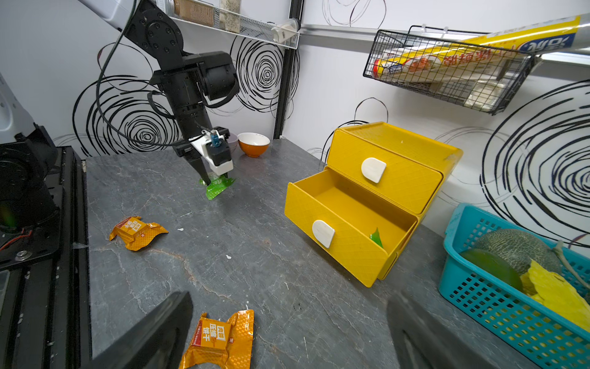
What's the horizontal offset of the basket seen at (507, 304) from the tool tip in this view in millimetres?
331 mm to the right
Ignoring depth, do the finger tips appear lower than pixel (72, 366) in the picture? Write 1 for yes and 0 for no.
0
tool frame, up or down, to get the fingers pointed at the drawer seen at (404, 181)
Down
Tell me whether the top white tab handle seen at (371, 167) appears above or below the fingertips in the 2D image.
Above
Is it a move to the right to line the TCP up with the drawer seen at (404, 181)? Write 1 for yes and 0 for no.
1
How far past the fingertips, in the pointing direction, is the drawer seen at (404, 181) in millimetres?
231 mm
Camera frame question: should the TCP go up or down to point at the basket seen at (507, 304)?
Down
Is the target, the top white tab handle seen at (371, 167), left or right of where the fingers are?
Right
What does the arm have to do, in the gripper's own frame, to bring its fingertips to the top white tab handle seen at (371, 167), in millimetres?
137 mm to the right, 44 mm down, 261 mm forward
